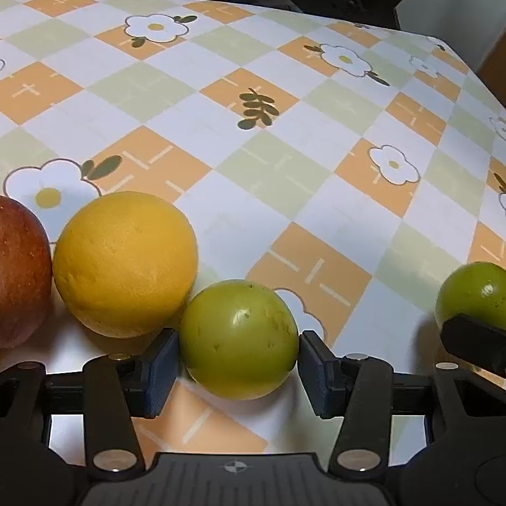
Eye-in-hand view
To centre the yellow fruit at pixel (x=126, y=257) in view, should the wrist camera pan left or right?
left
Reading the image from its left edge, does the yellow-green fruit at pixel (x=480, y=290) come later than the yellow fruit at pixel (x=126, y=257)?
yes
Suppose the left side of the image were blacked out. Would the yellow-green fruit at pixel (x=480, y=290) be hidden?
no
